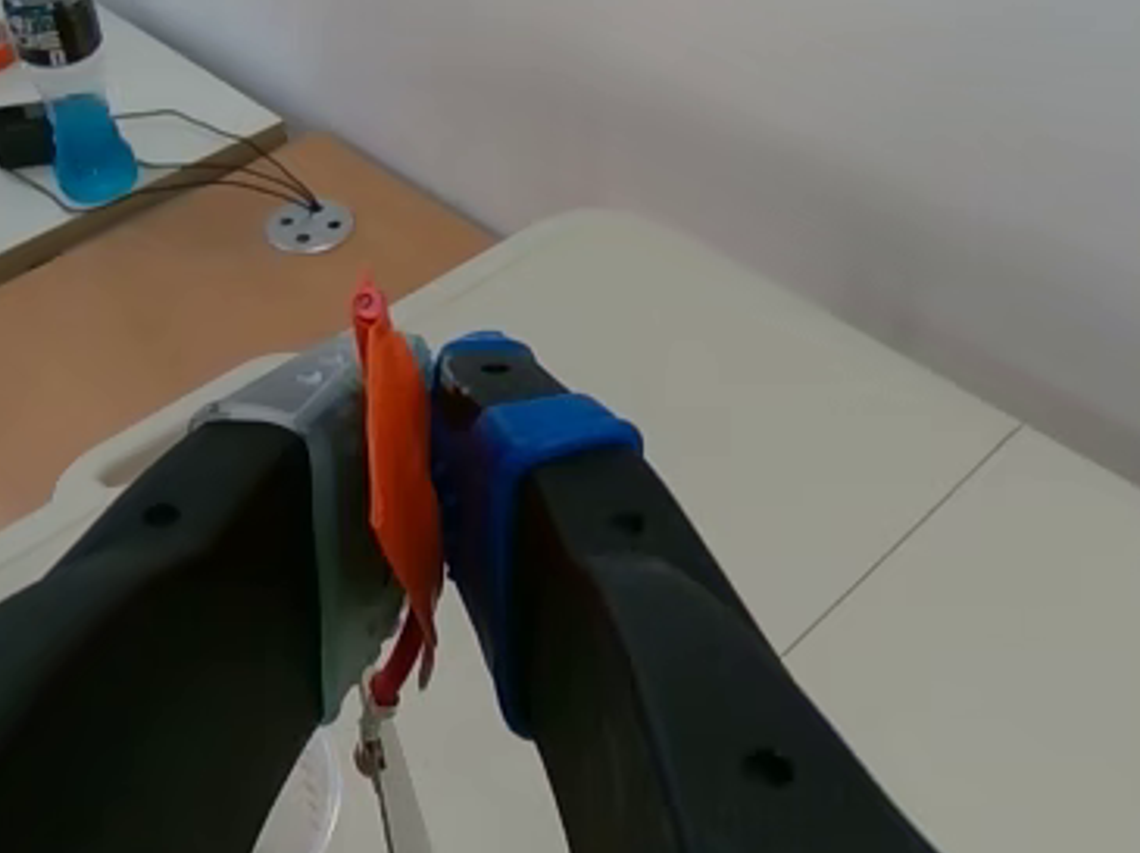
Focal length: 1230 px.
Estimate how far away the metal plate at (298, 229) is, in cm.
103.4
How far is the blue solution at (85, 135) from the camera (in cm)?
102.3
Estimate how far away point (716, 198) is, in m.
0.84
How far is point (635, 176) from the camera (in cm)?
88.4
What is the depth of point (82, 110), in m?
1.03
